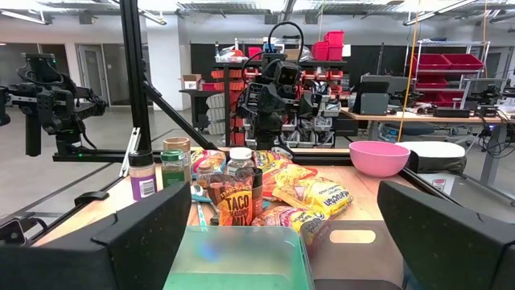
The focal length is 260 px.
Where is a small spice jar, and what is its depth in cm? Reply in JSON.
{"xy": [172, 156], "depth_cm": 50.2}
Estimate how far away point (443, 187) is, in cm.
182.3
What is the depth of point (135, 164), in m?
0.48
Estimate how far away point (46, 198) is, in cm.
220.4
